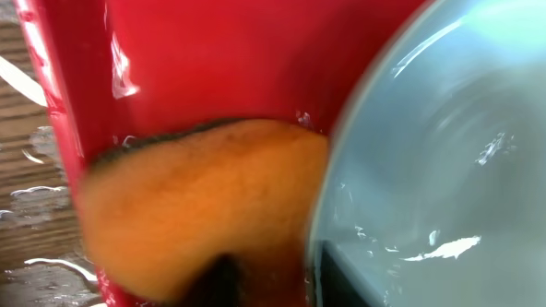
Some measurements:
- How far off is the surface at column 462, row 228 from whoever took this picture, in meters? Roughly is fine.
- I'd estimate 0.12 meters.
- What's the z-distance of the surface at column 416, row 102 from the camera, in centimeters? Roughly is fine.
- 10 centimeters, roughly.
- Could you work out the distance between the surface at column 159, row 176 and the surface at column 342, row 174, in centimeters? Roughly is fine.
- It's about 6 centimeters.
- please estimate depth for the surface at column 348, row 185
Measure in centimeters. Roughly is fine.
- Maybe 10 centimeters.
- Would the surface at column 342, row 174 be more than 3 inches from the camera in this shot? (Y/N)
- Y
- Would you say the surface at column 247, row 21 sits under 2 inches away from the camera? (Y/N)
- N
